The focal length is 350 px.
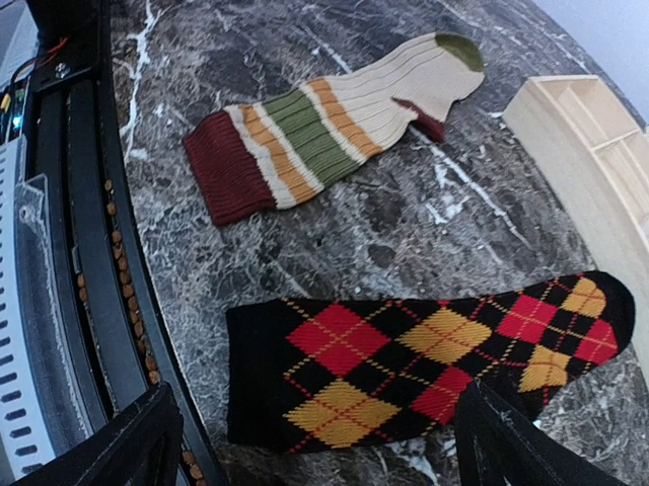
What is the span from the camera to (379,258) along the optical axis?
0.202m

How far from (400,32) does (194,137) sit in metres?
0.246

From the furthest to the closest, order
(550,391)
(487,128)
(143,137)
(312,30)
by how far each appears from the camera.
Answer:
1. (312,30)
2. (487,128)
3. (143,137)
4. (550,391)

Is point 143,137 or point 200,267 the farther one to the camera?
point 143,137

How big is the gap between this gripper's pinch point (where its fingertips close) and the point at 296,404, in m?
0.067

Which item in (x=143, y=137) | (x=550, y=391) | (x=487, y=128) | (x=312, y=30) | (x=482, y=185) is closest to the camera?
(x=550, y=391)

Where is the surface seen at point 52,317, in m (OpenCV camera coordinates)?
(-0.150, 0.042, 0.155)

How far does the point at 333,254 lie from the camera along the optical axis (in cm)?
19.9

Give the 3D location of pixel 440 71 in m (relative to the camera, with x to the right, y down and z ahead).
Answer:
(0.116, -0.160, 0.282)

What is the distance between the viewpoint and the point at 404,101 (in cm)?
24.0

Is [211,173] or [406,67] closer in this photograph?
[211,173]

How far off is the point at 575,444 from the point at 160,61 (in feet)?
1.440

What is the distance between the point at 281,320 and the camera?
17.3 cm

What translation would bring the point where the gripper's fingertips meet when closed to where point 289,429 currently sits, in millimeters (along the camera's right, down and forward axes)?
(-13, 37, 55)

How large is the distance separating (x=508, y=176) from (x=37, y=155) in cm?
36.9

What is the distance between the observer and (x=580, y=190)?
224mm

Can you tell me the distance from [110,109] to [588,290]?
15.40 inches

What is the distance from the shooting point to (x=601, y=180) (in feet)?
0.663

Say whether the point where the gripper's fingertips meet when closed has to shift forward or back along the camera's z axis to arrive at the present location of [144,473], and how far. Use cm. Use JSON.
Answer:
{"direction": "back", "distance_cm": 1.9}

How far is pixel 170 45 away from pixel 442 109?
244 mm

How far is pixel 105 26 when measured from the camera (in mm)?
262

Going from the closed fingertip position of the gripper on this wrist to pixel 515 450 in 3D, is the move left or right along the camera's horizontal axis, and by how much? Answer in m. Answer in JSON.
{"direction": "right", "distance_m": 0.044}

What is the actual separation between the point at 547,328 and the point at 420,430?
0.119 m

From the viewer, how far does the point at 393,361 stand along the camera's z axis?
0.172 m

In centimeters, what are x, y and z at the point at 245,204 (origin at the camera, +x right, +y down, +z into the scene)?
(-4.0, -2.2, 19.6)

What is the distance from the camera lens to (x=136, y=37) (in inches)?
10.22
